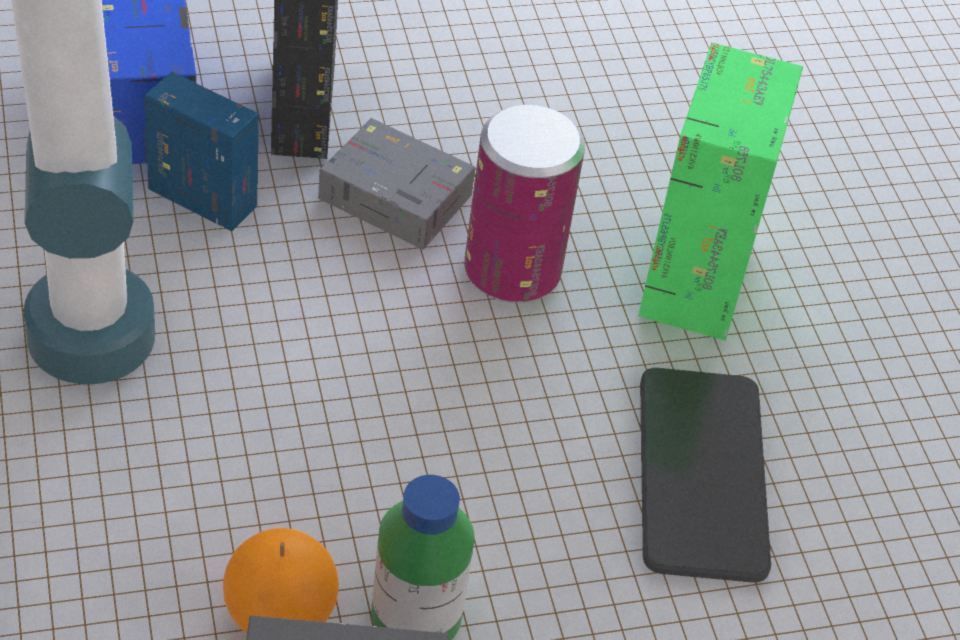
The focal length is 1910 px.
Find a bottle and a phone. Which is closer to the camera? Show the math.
Bottle: at (423, 559), depth ≈ 101.6 cm
Phone: at (703, 476), depth ≈ 117.0 cm
Depths: 101.6 < 117.0
Closer: bottle
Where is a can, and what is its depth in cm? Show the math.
Pixel: (523, 202)
Endpoints: (506, 301), (538, 106)
Size in the image = √((538 - 506)² + (301 - 106)²) = 198 px
Real size ≈ 13.3 cm
Distance from the camera = focal length × real size / size in the image = 1910 × 13.3 / 198 = 128.3 cm
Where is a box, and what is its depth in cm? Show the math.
Pixel: (202, 150)
Endpoints: (145, 122), (257, 178)
Size in the image = √((257 - 145)² + (178 - 122)²) = 125 px
Real size ≈ 8.1 cm
Distance from the camera = focal length × real size / size in the image = 1910 × 8.1 / 125 = 123.8 cm
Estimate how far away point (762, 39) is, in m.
1.479
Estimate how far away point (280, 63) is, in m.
1.276
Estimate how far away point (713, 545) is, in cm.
113.6
